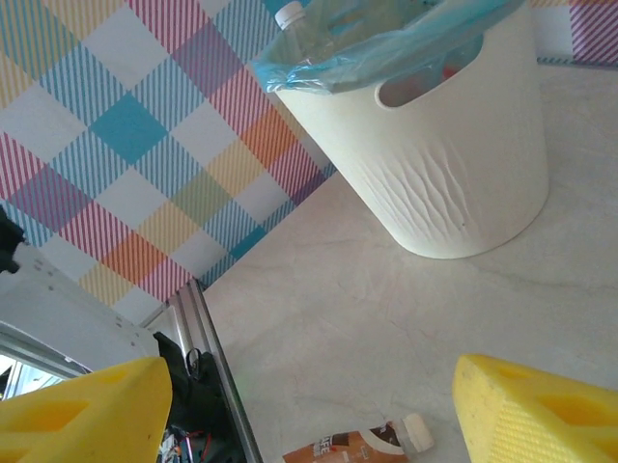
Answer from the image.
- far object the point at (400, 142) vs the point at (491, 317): point at (491, 317)
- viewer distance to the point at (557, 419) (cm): 6
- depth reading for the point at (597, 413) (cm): 7
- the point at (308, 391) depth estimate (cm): 48
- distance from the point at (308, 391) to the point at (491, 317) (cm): 24
